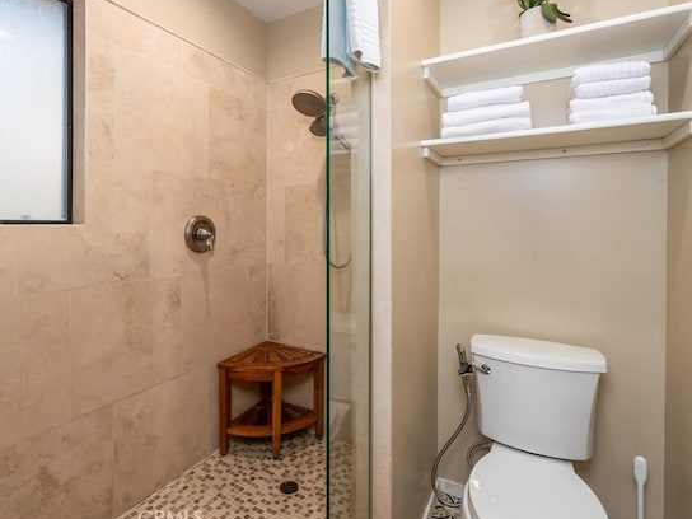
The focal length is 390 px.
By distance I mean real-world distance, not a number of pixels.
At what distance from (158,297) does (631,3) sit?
81.9 inches

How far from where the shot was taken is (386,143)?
44.9 inches

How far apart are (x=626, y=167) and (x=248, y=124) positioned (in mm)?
1695

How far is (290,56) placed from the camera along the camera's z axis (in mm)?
2125

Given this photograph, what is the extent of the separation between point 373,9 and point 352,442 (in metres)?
1.19

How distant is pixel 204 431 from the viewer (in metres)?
1.83

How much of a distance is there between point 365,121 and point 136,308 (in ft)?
3.73

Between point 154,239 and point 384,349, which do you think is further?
point 154,239

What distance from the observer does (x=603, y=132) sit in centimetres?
129

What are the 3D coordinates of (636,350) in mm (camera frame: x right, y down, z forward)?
(1028, 323, 1429)

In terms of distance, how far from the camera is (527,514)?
3.37 feet

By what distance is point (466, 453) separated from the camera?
1693 millimetres

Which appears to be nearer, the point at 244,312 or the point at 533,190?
the point at 533,190

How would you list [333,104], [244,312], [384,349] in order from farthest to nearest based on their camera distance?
[244,312], [384,349], [333,104]

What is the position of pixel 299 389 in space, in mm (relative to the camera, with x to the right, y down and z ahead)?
(-269, 744, 2196)

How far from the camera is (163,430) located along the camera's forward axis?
1.63 meters

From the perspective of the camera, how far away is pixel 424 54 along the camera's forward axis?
145cm

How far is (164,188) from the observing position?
1.60 metres

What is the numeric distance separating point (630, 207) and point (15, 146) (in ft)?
6.91

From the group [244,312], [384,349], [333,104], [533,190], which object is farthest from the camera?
[244,312]

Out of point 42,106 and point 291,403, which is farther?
point 291,403

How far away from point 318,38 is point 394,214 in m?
1.40

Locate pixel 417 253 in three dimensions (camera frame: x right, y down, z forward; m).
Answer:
(0.26, -0.02, 1.41)
